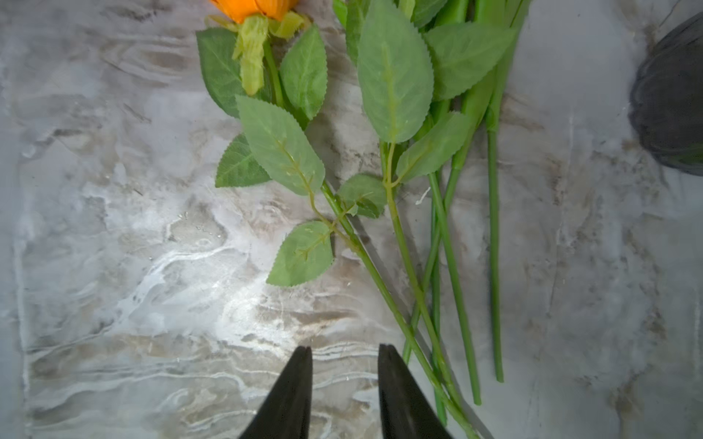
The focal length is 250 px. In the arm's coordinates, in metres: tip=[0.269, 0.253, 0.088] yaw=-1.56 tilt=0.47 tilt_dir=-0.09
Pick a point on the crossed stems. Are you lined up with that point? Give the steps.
Crossed stems: at (418, 301)
Going straight down, the gripper lands at: (341, 298)
Error right in the image ≈ 0.051 m
Error up in the image ≈ 0.000 m
Image right, in the arm's axes = (cos(yaw), sin(yaw)) = (cos(-1.56), sin(-1.56)) = (0.011, -1.000)
Image up, in the arm's axes = (-sin(yaw), cos(yaw)) = (1.000, 0.011)
Move = error right · image right + error up · image up = 0.051 · (0.011, -1.000) + 0.000 · (1.000, 0.011) = (0.001, -0.051) m
Goal = tip + move = (0.269, 0.253) + (0.001, -0.051) = (0.270, 0.202) m
Distance to move = √(0.001² + (-0.051)²) = 0.051 m
Lined up (within 0.02 m)? 0.051 ≥ 0.02, so no
